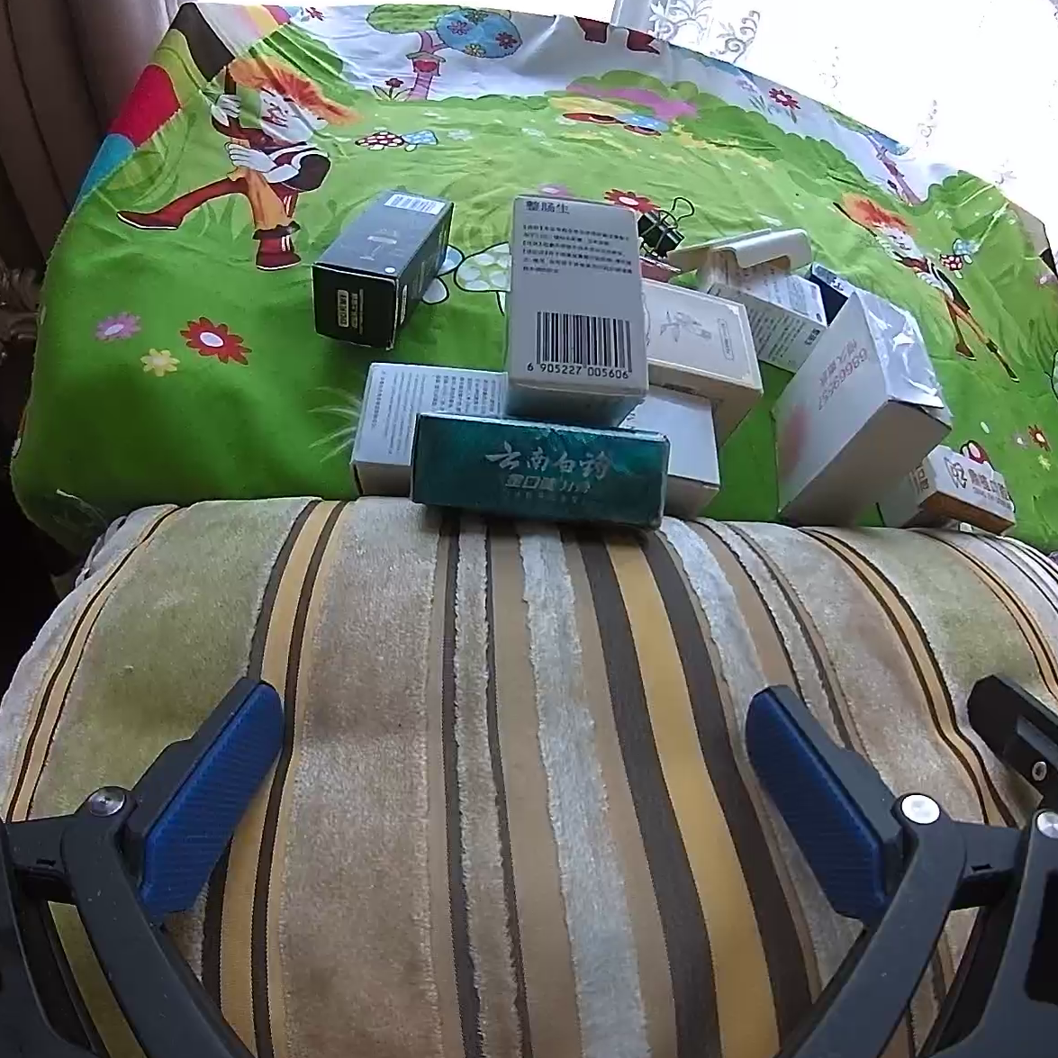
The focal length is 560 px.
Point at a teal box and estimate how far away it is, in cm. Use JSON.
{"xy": [538, 468], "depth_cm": 14.9}
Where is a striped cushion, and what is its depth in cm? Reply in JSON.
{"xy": [507, 756], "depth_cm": 10.3}
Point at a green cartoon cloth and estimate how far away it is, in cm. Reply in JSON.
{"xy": [182, 405], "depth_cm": 20.1}
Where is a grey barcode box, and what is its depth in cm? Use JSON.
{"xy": [580, 307], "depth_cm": 15.1}
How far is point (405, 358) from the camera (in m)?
0.243
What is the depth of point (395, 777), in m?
0.099
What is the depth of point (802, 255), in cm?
26.3
